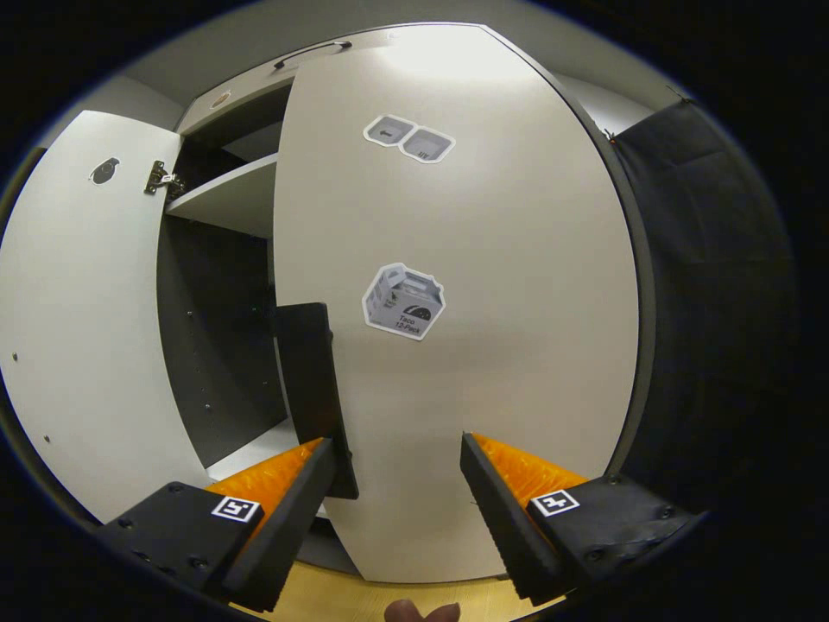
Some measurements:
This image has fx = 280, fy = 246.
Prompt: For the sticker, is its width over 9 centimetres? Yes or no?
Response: no

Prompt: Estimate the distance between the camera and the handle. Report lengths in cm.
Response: 13.6 centimetres

